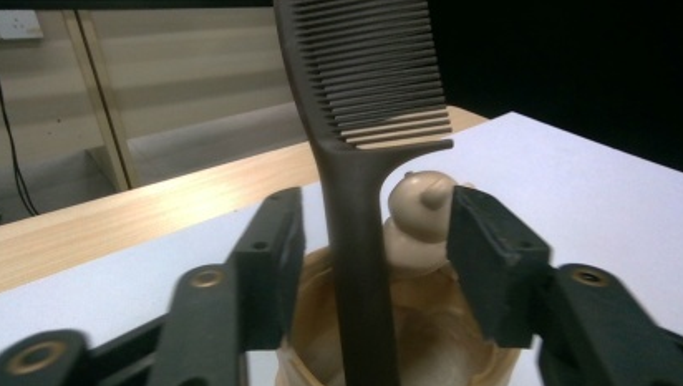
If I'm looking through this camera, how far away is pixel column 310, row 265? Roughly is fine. 4in
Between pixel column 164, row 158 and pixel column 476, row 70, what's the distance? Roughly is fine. 51in
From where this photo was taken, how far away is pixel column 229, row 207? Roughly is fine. 12in
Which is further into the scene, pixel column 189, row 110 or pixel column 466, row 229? Pixel column 189, row 110
